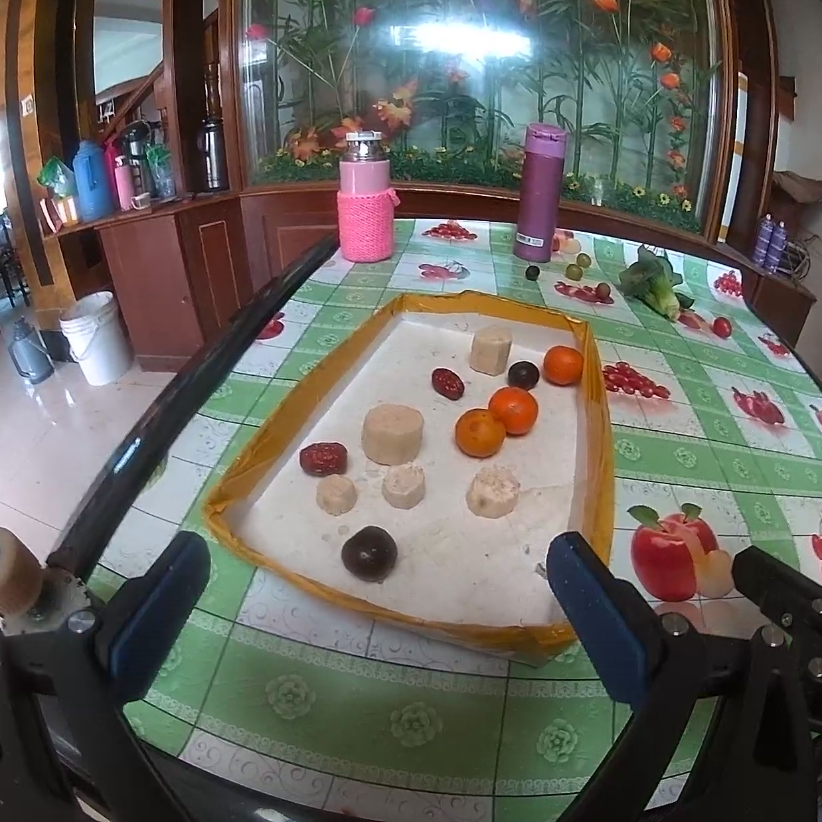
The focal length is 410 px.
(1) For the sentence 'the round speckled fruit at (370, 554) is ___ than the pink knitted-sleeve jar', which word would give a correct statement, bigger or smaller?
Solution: smaller
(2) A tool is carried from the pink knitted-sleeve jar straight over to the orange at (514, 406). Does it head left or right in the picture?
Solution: right
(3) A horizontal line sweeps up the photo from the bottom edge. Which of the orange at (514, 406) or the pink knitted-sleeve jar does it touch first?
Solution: the orange
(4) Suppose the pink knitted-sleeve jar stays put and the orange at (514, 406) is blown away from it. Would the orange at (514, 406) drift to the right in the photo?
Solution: yes
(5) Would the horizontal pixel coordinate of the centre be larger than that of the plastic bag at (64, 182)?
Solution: yes
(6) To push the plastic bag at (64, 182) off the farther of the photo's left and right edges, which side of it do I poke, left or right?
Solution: left
